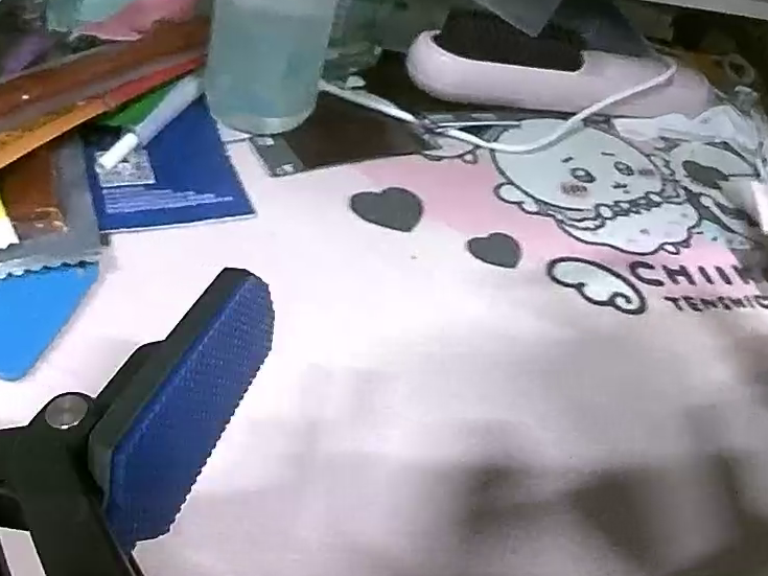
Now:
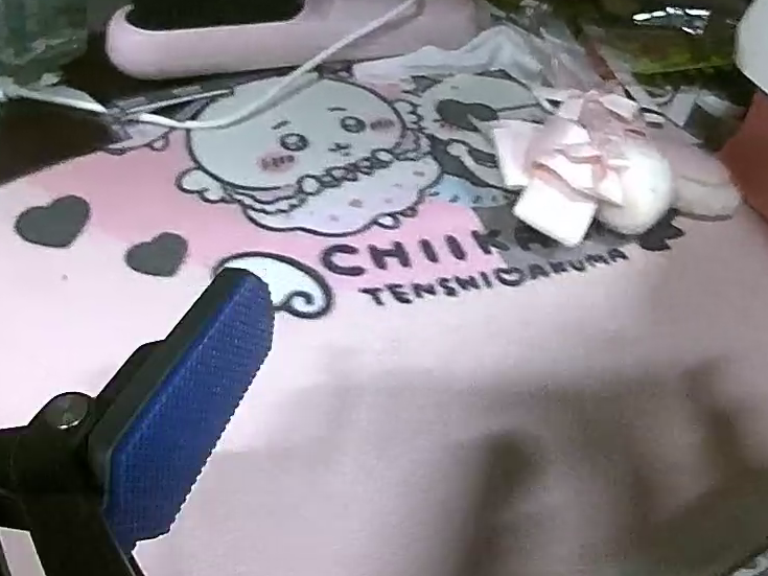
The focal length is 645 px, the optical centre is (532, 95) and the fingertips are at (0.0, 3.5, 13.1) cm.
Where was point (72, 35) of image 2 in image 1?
[365, 48]
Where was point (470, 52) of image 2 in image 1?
[702, 124]
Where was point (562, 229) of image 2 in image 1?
out of view
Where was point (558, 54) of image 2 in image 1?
[767, 136]
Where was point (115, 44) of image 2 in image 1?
[418, 63]
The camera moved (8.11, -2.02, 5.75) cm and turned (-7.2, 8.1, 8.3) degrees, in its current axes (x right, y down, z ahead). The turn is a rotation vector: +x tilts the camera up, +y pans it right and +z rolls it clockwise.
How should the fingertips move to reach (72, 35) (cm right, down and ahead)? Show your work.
Match in image 1: (365, 48)
Lens distortion: too large to triangulate
Depth ≈ 24.3 cm
Right of the camera ≈ -21.4 cm
Down from the camera ≈ -2.8 cm
From the fingertips = (right, down, depth) - fingertips = (-21.4, -2.8, 24.3) - (0.0, 3.5, 13.1) = (-21.4, -6.3, 11.2) cm
Is that point where the fingertips would close? no
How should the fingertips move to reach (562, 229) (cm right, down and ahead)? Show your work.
Match in image 1: out of view, so can't triangulate
Depth ≈ 23.2 cm
Right of the camera = (x - centre x) × depth / focal length = (562 - 532) × 23.2 / 645 = 1.1 cm
Down from the camera = (y - centre y) × depth / focal length = (229 - 95) × 23.2 / 645 = 4.8 cm
From the fingertips = (right, down, depth) - fingertips = (1.1, 4.8, 23.2) - (0.0, 3.5, 13.1) = (1.1, 1.3, 10.1) cm
Is that point where the fingertips would close? no
